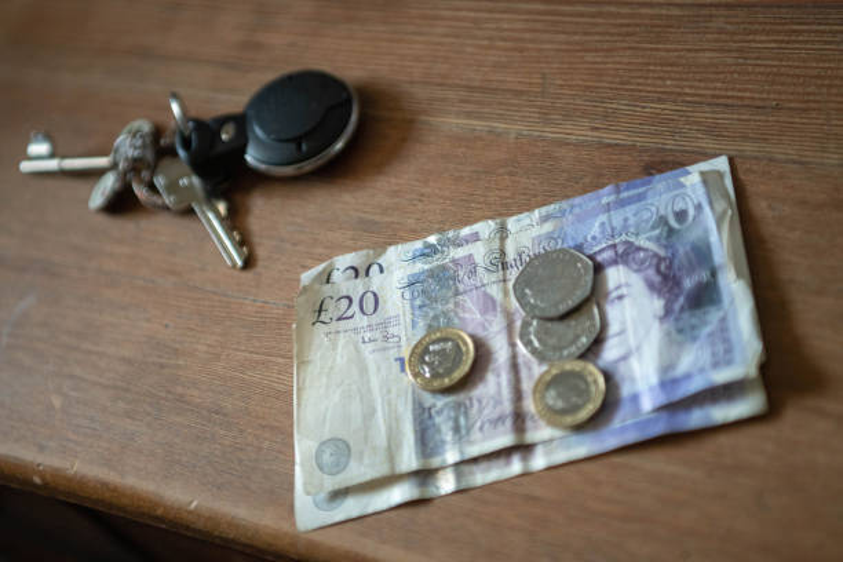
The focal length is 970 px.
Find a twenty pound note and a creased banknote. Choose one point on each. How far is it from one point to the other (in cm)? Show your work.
Twenty pound note: at (470, 292), depth ≈ 31.4 cm
Creased banknote: at (529, 456), depth ≈ 28.9 cm
Difference in the image plane ≈ 5.1 cm
Depth difference = 31.4 - 28.9 = 2.5 cm
Straight-line distance = √(difference in the image plane² + depth difference²) = √(5.1² + 2.5²) = 5.7 cm
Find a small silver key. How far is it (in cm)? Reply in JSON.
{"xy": [73, 163], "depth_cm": 39.2}
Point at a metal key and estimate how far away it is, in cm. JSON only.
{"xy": [205, 210], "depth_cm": 36.1}
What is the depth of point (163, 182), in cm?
36.8
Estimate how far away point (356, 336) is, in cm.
31.9
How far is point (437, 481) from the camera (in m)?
0.293
